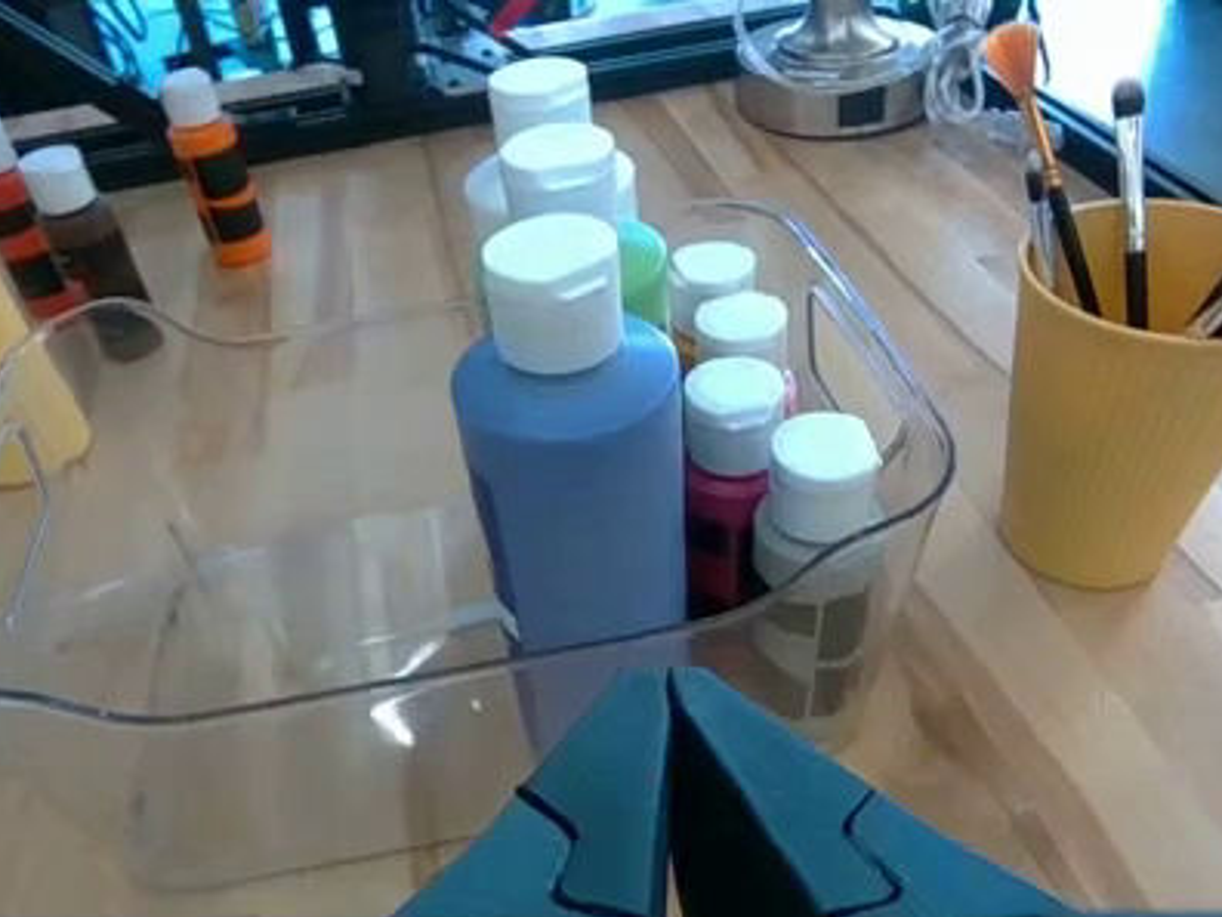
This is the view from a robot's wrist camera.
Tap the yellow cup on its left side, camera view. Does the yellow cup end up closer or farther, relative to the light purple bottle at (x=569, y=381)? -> Farther.
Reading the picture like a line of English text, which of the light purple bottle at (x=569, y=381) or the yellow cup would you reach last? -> The yellow cup.
